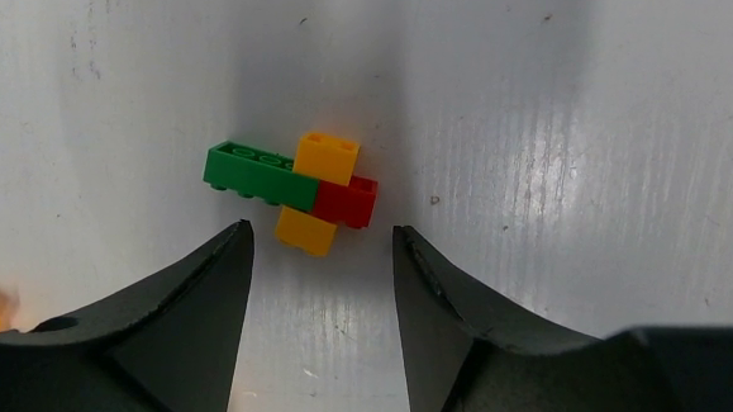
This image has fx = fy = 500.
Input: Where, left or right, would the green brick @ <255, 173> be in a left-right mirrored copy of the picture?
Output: right
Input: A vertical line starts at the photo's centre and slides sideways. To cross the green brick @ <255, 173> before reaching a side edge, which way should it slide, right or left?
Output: left
